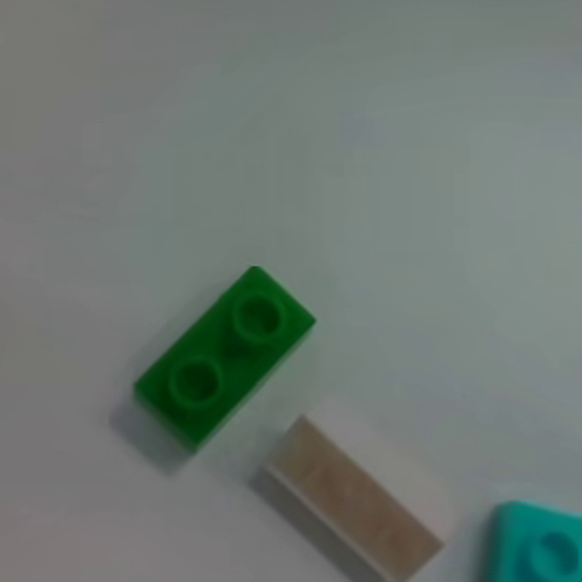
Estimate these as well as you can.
Input: Could a parallel gripper set to 3 cm close around the green block at 256,324?
Output: yep
Input: Before I go further, how long is the green block at 256,324 (centimeters)? Round it.
Output: 3 cm
